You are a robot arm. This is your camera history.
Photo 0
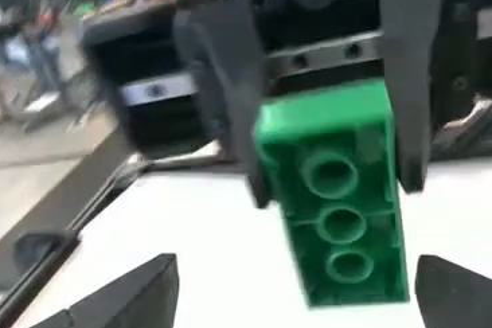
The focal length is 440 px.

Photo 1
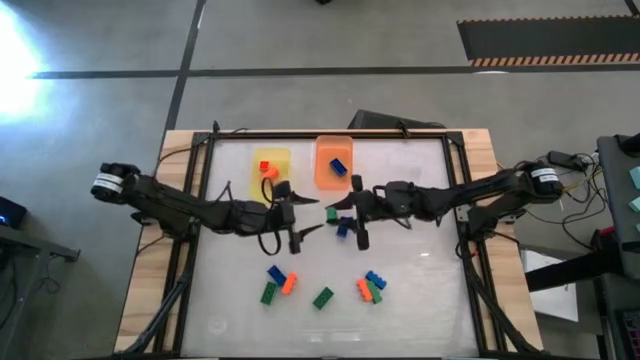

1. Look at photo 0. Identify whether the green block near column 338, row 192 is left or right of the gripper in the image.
right
